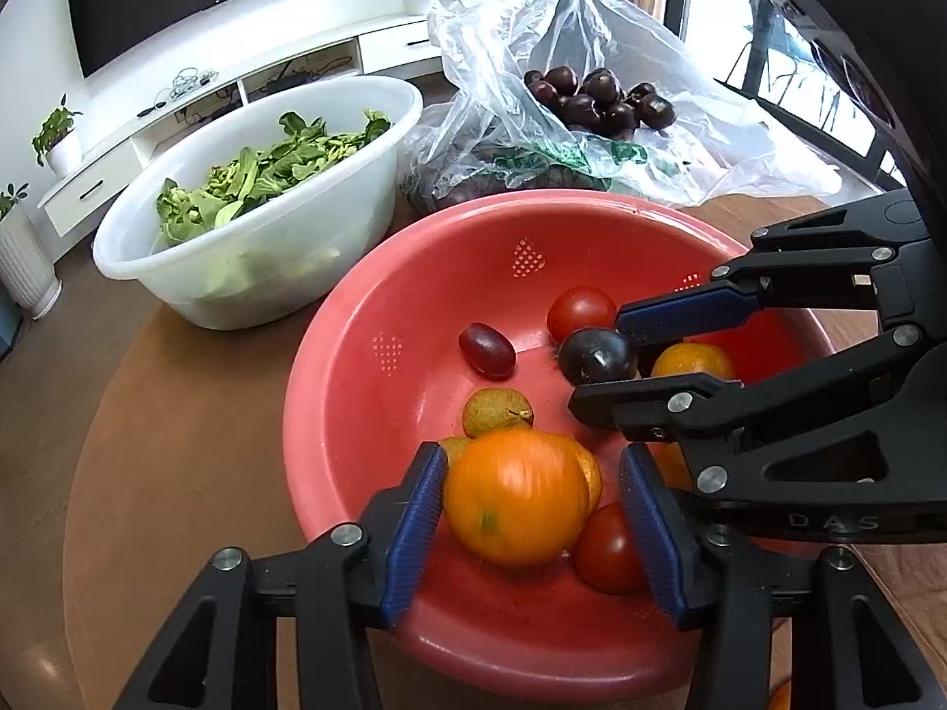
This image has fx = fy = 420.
Side to side, the width of the oval red grape at (x=490, y=354) is about 1.9 cm.
Of the red plastic colander bowl at (x=380, y=381) and the oval red grape at (x=490, y=354), the shallower in depth is the red plastic colander bowl.
The tomato at (x=604, y=554) lies at a distance from the red plastic colander bowl at (x=380, y=381) of about 10.1 cm.
